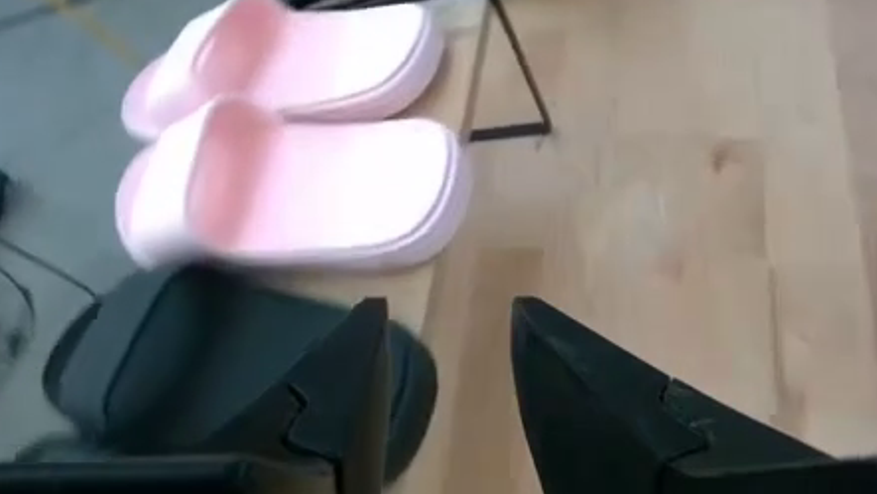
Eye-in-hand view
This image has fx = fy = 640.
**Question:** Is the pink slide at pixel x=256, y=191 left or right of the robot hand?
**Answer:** Confirmed: left.

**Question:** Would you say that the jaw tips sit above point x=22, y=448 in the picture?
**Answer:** Yes.

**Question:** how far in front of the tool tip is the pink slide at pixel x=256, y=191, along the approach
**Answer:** 24.7 cm in the pointing direction.

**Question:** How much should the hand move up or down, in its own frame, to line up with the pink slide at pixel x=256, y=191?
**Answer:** The gripper should go 6.0 cm down.

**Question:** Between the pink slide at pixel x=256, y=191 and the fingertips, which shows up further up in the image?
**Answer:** In the image, the pink slide at pixel x=256, y=191 appears further up.

